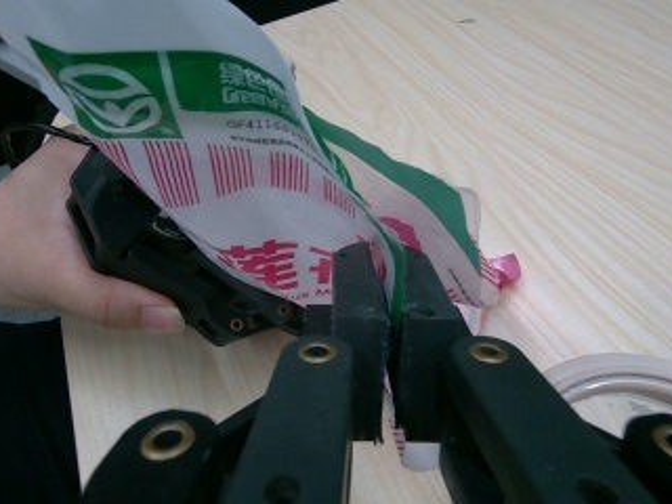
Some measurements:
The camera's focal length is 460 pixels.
Judging by depth only, is point (628, 160) nearer to the viewer than point (238, 234)? Answer yes or no. Answer: No
I want the one farther from the camera, point (620, 219) or point (110, 276). Answer: Point (620, 219)
Depth reading at point (114, 299), in millimeters? Answer: 185 mm
Tell me how far into the scene point (633, 192) sits, measured from the camera. Measure in millimeters. Answer: 272 mm
Based on this photo, what's the distance between point (238, 234) and point (620, 219), in millimeters? Answer: 230 mm
